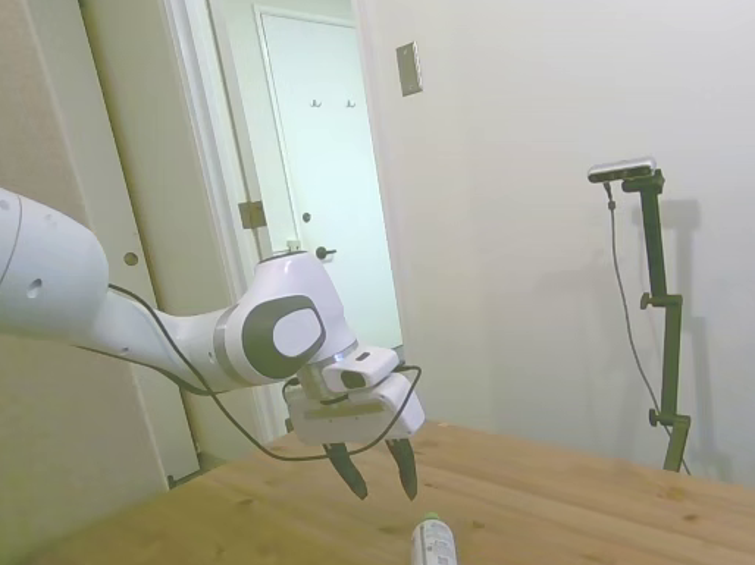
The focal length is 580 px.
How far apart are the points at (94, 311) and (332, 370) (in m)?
0.270
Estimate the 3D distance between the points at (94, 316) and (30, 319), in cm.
5.3
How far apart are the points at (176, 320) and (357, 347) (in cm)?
21.1
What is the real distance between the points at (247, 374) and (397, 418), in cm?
18.4
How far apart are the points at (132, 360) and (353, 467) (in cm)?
32.0
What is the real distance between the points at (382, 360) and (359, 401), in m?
0.065
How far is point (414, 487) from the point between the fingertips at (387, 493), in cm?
5.0
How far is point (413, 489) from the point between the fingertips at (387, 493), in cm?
5.0
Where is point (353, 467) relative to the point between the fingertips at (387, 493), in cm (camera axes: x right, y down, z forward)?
-4.8, -3.4, 1.0
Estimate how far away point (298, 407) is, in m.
0.780
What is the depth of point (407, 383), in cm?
71.5
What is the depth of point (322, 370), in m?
0.699
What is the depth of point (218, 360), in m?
0.626
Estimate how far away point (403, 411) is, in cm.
69.3
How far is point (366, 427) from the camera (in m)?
0.734
